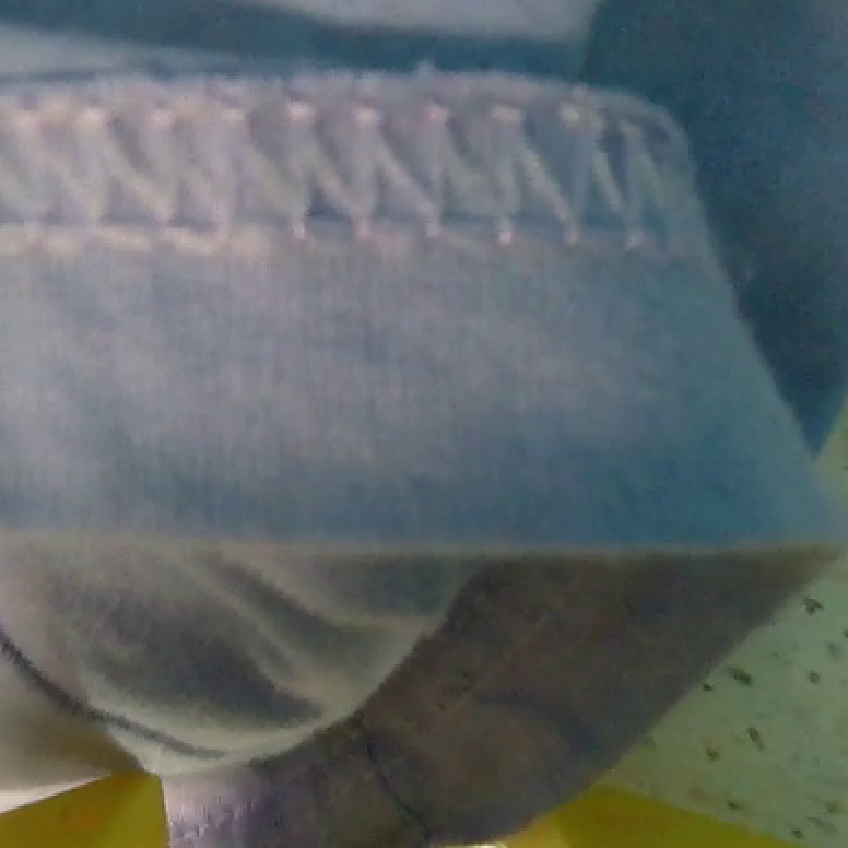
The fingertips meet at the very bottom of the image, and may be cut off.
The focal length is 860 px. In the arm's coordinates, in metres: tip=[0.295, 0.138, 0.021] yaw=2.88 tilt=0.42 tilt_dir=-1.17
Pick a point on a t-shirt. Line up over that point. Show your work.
T-shirt: at (169, 403)
Where the gripper would land: (348, 795)
Error right in the picture ≈ -0.009 m
Error up in the picture ≈ 0.045 m
Picture right, in the arm's axes = (cos(yaw), sin(yaw)) = (cos(2.88), sin(2.88)) = (-0.966, 0.259)
Picture up, in the arm's axes = (-sin(yaw), cos(yaw)) = (-0.259, -0.966)
Move = error right × picture right + error up × picture up = -0.009 × (-0.966, 0.259) + 0.045 × (-0.259, -0.966) = (-0.003, -0.046) m
Target = tip + move = (0.295, 0.138) + (-0.003, -0.046) = (0.292, 0.092) m
Distance to move = √((-0.003)² + (-0.046)²) = 0.046 m
Lined up before moving (within 0.02 m)? 0.046 ≥ 0.02, so no
